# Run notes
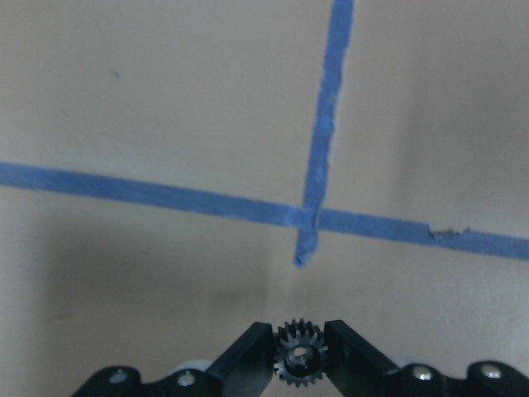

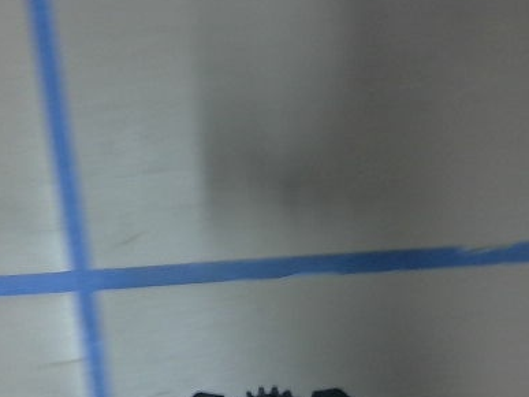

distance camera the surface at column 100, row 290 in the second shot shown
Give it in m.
0.295m
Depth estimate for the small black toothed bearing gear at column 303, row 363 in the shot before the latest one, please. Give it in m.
0.142m
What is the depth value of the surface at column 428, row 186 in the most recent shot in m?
0.292m
